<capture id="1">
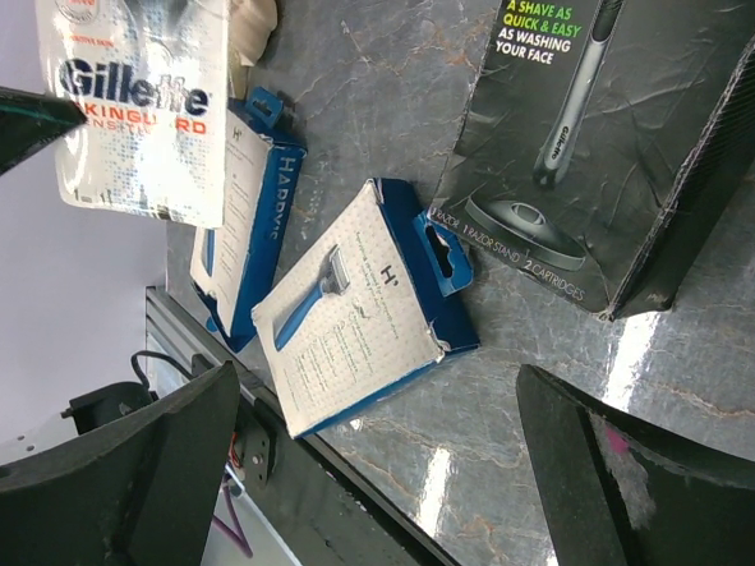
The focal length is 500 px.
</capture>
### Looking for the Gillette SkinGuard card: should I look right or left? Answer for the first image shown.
left

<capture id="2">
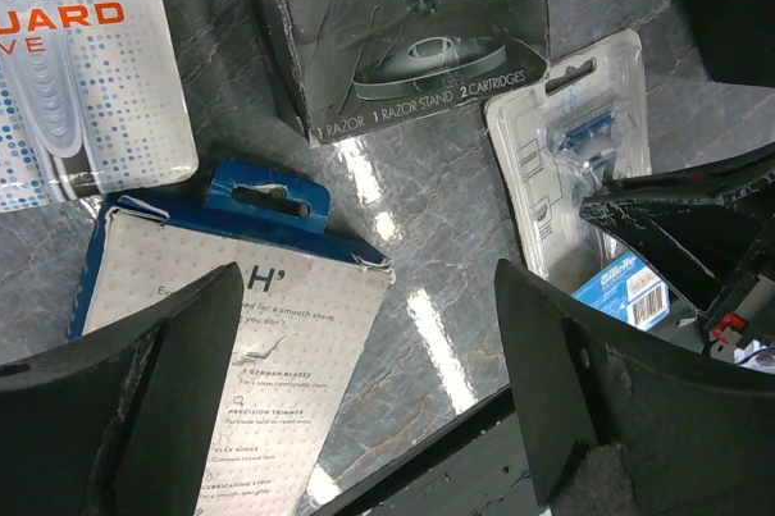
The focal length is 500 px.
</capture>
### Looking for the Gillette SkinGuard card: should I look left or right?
left

